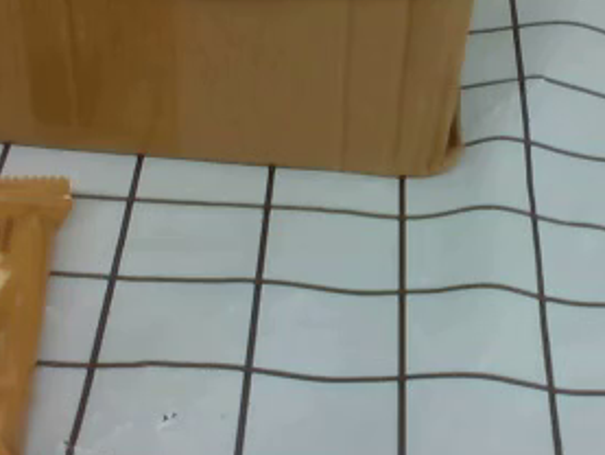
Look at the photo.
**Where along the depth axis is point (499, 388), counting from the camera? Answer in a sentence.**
The camera is separated from point (499, 388) by 16.8 in.

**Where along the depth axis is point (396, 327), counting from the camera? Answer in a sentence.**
The camera is separated from point (396, 327) by 17.5 in.

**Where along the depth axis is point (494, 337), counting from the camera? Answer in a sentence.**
The camera is separated from point (494, 337) by 17.4 in.

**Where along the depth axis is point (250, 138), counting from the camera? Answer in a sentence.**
The camera is separated from point (250, 138) by 19.5 in.

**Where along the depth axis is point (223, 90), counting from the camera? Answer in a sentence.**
The camera is separated from point (223, 90) by 18.9 in.

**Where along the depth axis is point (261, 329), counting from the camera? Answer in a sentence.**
The camera is separated from point (261, 329) by 17.4 in.

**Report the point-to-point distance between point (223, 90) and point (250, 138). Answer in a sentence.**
The Euclidean distance from point (223, 90) to point (250, 138) measures 1.0 in.

